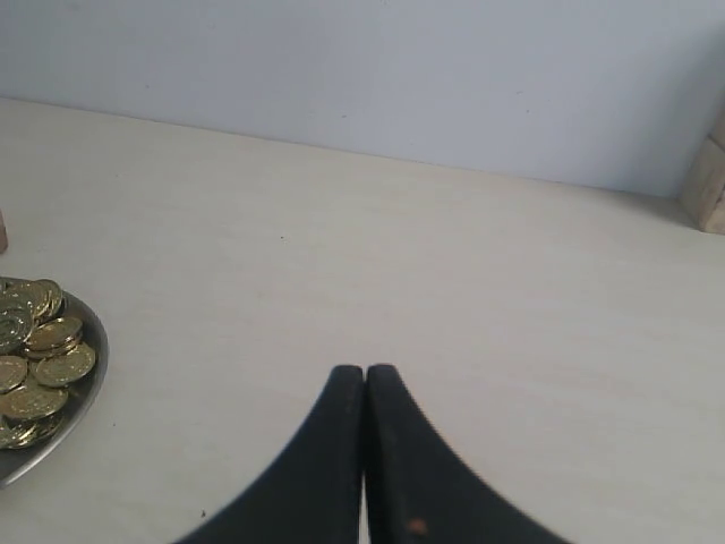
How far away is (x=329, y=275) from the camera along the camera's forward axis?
0.450 metres

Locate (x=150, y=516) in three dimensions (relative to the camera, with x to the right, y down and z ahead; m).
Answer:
(-0.102, 0.130, 0.274)

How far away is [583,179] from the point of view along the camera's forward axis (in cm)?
62.4

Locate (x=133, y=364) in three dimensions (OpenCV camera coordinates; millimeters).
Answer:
(-143, 73, 354)

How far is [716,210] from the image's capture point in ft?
1.814

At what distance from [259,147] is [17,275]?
298mm

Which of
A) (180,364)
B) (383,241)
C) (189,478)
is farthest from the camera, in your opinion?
(383,241)

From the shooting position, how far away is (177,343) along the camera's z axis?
0.372 metres

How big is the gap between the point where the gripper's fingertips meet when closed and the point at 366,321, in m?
0.287

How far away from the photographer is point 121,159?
0.588 metres

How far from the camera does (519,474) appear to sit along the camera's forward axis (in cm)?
31.1

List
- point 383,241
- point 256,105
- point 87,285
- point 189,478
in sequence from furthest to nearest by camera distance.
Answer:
point 256,105 > point 383,241 > point 87,285 > point 189,478

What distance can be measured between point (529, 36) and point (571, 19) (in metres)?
0.039

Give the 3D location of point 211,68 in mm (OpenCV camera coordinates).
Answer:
(-168, -202, 629)

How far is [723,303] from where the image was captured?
468mm

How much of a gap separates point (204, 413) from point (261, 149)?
0.377 meters

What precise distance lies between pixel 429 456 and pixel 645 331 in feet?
1.323

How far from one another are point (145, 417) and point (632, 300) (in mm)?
375

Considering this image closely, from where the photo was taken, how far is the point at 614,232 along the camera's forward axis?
1.806 ft

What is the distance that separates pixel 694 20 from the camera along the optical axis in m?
0.516

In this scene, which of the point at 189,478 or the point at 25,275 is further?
the point at 25,275

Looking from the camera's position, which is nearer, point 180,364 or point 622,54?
point 180,364

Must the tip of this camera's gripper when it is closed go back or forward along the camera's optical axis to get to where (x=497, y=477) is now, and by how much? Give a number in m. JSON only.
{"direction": "forward", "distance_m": 0.187}

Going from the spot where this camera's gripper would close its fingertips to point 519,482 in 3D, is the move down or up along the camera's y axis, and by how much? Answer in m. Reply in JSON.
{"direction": "down", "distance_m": 0.093}

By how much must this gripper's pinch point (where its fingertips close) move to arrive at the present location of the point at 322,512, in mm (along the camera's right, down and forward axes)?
(-6, -3, -54)

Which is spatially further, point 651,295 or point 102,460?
point 651,295

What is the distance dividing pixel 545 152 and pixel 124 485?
0.511 metres
